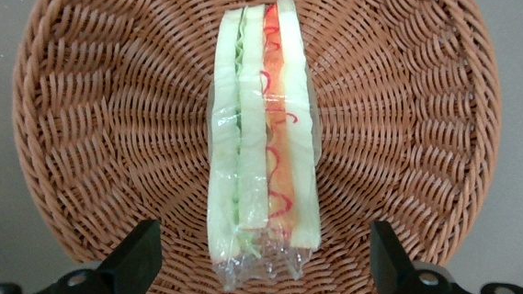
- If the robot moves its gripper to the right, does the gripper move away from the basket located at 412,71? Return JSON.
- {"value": false}
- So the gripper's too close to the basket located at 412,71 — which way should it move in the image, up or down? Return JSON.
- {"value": "down"}
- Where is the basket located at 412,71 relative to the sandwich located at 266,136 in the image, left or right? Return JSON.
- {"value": "right"}
